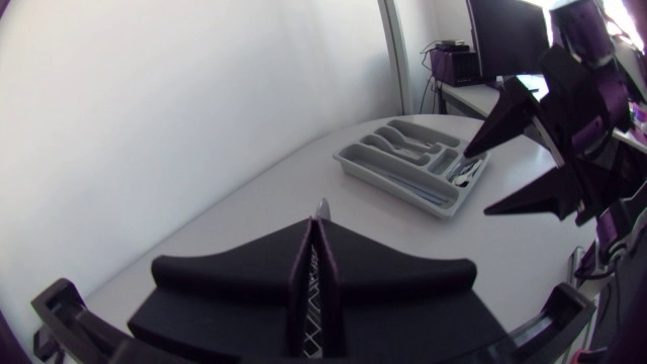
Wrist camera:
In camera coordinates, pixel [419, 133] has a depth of 0.670 meters.
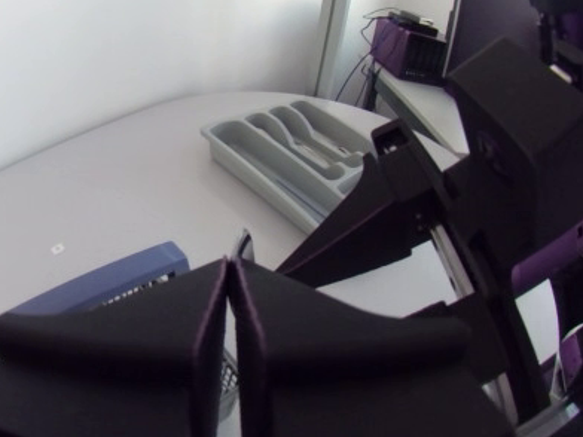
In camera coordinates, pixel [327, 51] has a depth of 0.837 meters.
